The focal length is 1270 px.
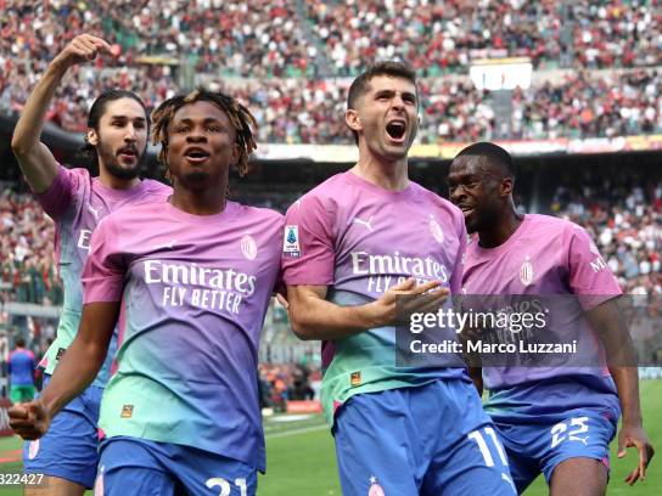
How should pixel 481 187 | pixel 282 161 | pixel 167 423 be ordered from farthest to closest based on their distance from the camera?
1. pixel 282 161
2. pixel 481 187
3. pixel 167 423

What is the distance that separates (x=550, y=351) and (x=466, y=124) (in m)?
41.4

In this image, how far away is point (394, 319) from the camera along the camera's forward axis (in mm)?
4704

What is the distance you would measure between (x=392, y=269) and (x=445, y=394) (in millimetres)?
549

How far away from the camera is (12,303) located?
25.9 meters

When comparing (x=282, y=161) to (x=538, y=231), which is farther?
(x=282, y=161)

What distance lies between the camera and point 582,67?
4827 cm

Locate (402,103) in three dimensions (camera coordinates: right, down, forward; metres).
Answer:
(0.30, -0.61, 5.38)

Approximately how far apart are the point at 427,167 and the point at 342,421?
4404cm

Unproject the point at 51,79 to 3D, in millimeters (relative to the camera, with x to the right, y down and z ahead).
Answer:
(-1332, -804, 6060)

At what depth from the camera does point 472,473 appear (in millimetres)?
4974

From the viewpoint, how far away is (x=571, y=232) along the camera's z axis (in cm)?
650

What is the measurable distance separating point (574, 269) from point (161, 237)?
239cm

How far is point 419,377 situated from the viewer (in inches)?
200

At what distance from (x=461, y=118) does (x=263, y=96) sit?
7.44 meters

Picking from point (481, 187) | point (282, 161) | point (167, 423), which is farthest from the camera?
point (282, 161)

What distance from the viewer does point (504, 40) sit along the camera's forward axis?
4929 cm

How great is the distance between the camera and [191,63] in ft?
157

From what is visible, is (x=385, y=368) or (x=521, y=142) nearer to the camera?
(x=385, y=368)

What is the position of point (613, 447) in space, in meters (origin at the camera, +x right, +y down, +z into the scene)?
(3.61, 2.55, 16.21)

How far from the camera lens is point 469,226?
6.61 meters

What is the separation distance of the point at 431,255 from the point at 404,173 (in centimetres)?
45

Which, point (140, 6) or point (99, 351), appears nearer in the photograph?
point (99, 351)
